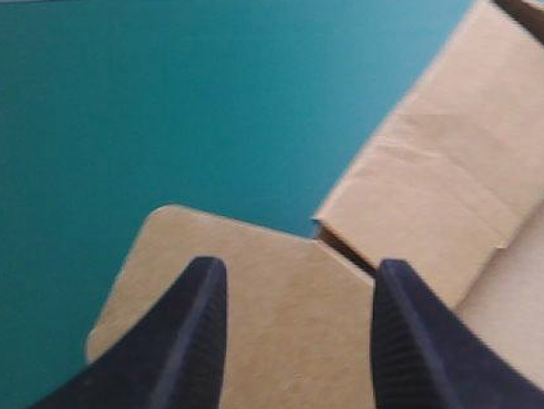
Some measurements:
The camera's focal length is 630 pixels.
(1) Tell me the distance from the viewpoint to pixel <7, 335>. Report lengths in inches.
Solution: 21.2
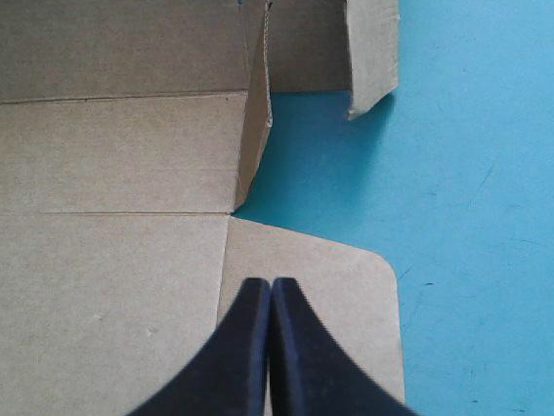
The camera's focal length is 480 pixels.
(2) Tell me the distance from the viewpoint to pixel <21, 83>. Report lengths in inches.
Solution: 13.8
